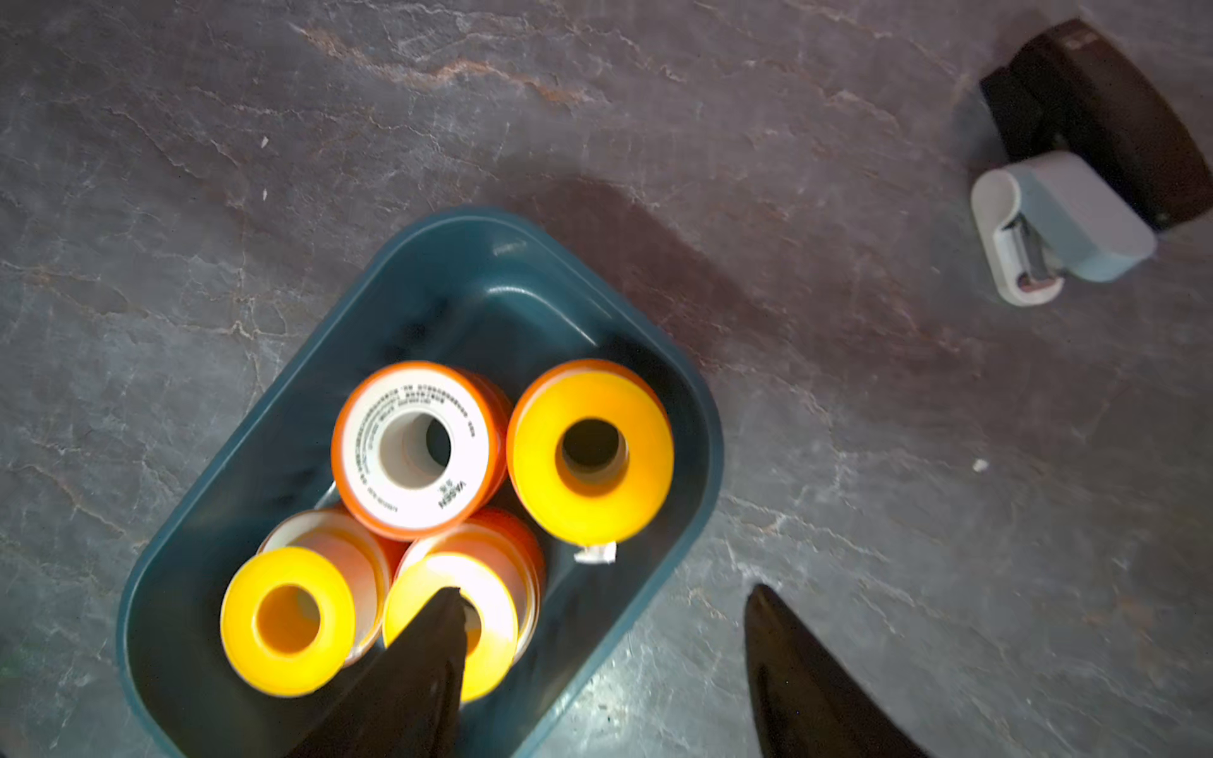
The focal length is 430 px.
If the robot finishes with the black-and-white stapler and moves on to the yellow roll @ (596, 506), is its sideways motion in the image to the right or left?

left

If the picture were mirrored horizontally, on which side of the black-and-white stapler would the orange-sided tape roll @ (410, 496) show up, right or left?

right

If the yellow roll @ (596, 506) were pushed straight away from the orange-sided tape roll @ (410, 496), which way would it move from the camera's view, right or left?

right

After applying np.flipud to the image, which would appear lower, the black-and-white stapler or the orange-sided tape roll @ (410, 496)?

the black-and-white stapler

